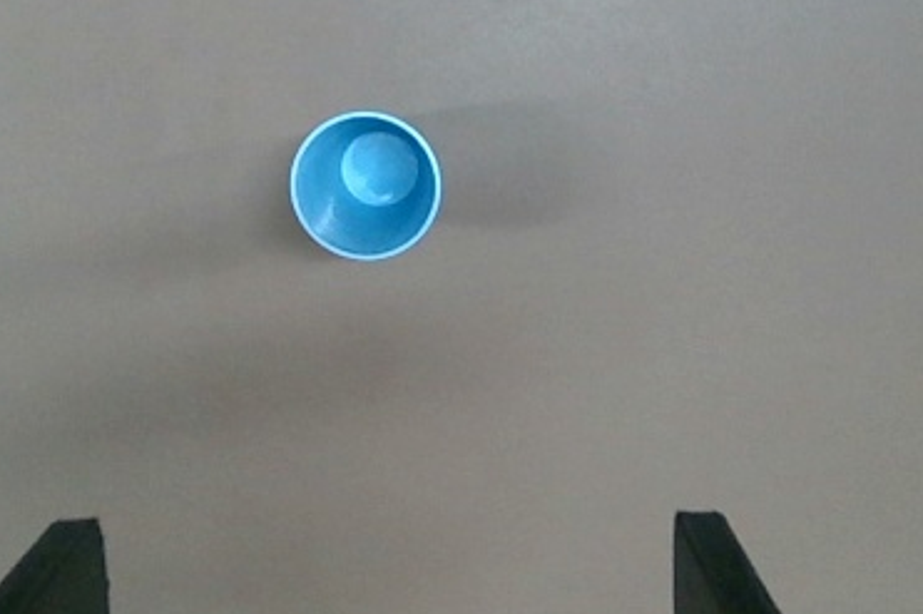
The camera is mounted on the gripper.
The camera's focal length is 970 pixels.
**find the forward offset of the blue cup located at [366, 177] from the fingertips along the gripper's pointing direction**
Roughly 44.4 centimeters

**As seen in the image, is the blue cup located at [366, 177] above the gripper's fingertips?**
Yes

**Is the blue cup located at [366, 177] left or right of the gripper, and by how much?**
Left by 3.9 centimeters

